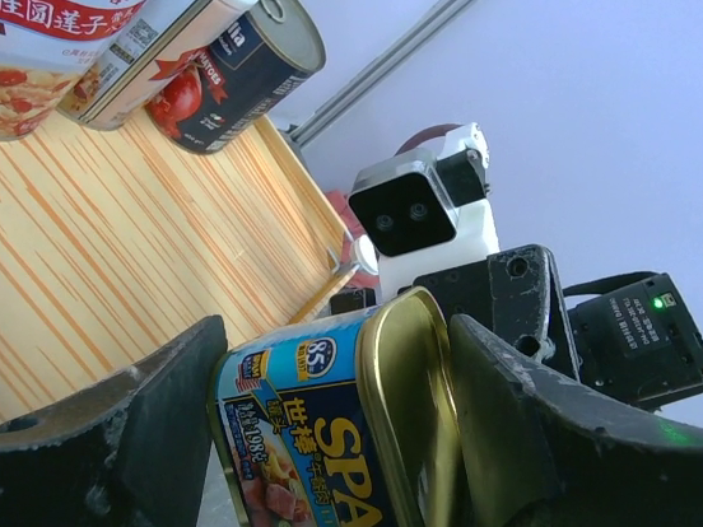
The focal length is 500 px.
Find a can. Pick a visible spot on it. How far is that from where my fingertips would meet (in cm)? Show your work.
Where the fingertips would meet: at (334, 325), depth ≈ 14.9 cm
Can: at (268, 52), depth ≈ 28.9 cm
Forward = object depth − fingertip depth = 28.9 − 14.9 = 14.0 cm
Right of the fingertips ≈ -4.1 cm
Down from the fingertips ≈ -14.1 cm
Distance = √(forward² + right² + down²) = √(14.0² + (-4.1)² + (-14.1)²) = 20.3 cm
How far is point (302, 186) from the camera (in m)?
0.42
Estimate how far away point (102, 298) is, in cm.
23.3
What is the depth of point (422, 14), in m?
0.91
